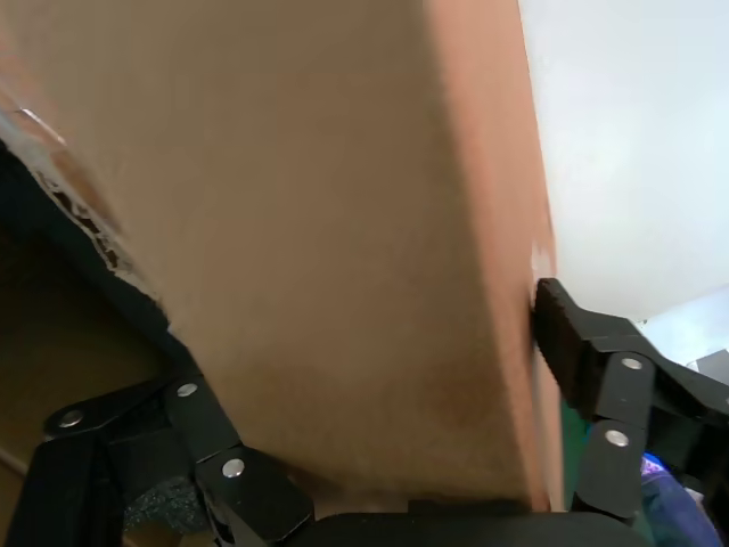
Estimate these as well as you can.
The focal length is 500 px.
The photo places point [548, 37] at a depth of 9.6 in.
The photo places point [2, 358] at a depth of 14.4 in.
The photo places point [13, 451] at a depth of 14.1 in.
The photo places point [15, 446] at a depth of 14.2 in.
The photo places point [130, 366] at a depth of 17.3 in.
